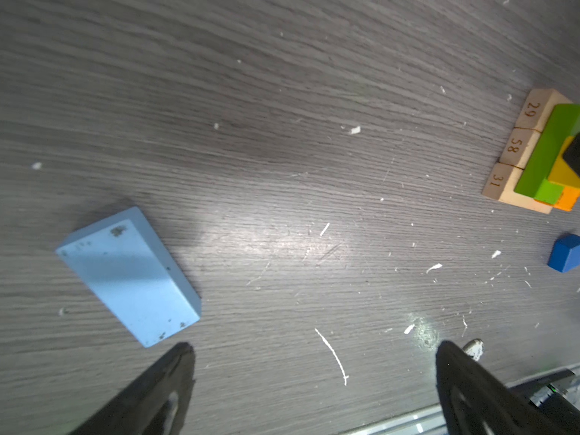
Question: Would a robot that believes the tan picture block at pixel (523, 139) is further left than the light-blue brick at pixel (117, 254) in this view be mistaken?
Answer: Yes.

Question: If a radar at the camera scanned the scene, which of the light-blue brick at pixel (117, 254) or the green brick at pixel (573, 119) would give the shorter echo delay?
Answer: The light-blue brick.

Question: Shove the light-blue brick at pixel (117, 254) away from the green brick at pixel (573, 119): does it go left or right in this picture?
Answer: Left.

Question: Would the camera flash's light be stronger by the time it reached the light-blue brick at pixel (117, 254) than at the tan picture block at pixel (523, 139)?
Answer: Yes.

